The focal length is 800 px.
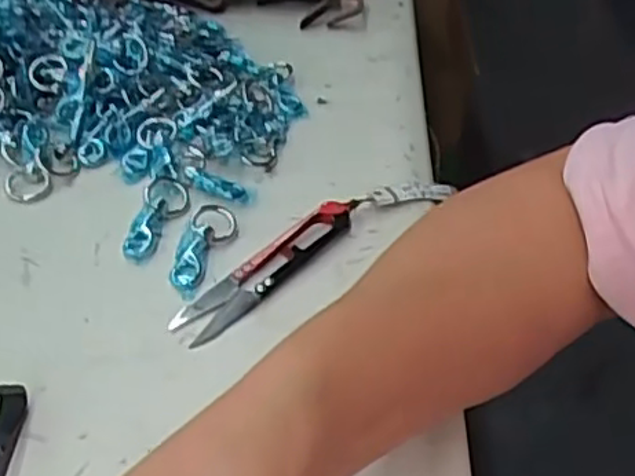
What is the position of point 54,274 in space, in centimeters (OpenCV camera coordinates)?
(-12.5, 1.7, 38.4)

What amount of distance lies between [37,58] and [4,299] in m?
0.165

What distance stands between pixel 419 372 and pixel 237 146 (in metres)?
0.210

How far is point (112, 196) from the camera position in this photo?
1.368 ft

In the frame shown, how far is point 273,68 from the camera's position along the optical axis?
0.500 m

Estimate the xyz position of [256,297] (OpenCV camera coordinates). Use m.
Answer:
(-0.028, 0.027, 0.367)

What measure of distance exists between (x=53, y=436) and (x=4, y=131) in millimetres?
198

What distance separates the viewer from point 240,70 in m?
0.494

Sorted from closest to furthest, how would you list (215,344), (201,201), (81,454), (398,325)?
(398,325), (81,454), (215,344), (201,201)

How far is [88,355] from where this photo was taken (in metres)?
0.347

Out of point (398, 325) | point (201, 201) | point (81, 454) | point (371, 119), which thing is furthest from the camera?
point (371, 119)

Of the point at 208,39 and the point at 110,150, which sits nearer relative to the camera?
the point at 110,150

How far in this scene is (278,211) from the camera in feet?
1.362

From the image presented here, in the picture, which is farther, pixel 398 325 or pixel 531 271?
pixel 531 271

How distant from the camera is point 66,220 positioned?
1.336 feet

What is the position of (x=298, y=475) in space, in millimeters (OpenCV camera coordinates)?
(-5, 62, 209)

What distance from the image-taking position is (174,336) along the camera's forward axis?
35.7 cm

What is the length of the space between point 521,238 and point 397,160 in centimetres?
13.7

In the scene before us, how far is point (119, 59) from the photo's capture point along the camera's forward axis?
467 mm

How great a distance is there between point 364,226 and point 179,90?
14.7cm

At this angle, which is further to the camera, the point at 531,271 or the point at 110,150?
the point at 110,150

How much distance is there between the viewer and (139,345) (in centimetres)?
35.3

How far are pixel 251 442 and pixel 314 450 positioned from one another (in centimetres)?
2.0
